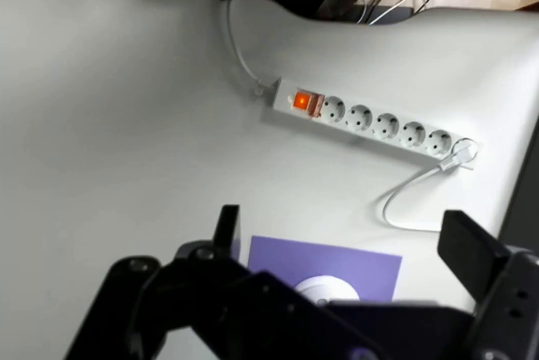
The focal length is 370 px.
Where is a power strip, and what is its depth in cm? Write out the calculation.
Pixel: (368, 121)
Endpoints: (276, 92), (457, 148)
Apparent span = sqrt((457 - 276)^2 + (148 - 92)^2) = 189 px
True span: about 28.3 cm
Distance = focal length * true span / apparent span = 370 * 28.3 / 189 = 55.4 cm
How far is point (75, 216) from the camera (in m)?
0.614
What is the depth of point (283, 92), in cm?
55.0
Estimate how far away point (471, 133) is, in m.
0.595
